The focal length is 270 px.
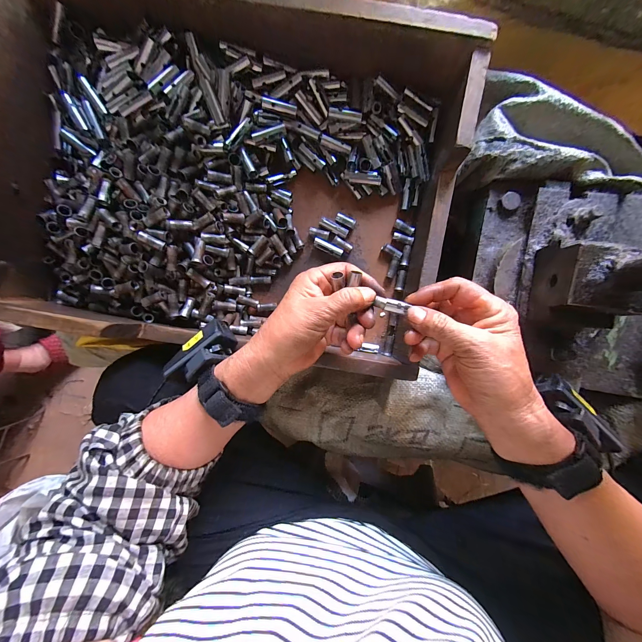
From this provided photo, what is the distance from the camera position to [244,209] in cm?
30.5

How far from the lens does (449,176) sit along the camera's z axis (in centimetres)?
27.7

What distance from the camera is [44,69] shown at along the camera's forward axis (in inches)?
11.09

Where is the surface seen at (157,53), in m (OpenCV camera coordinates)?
(-0.163, -0.266, 0.271)

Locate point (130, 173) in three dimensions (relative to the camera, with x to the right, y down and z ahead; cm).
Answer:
(-19.6, -15.1, 28.0)

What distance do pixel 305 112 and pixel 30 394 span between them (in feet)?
4.089

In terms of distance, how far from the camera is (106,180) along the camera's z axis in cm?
27.5

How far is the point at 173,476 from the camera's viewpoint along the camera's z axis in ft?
0.802

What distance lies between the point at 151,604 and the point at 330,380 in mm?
249

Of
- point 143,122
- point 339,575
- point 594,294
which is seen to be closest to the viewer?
point 594,294

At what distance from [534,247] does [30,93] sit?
0.531m

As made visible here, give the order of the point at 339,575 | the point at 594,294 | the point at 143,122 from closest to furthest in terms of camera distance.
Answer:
the point at 594,294
the point at 339,575
the point at 143,122

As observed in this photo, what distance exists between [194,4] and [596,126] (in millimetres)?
401

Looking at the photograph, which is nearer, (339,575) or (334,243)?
(339,575)

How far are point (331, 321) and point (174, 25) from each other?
13.04 inches

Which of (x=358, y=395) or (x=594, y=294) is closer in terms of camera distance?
(x=594, y=294)

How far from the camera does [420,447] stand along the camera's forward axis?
0.347 meters

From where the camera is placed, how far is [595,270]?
21.7 cm

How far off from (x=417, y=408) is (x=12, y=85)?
534mm

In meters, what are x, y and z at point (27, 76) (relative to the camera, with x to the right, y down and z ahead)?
(-0.289, -0.241, 0.268)

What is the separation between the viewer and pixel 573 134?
280 millimetres

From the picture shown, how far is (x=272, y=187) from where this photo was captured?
1.041 feet
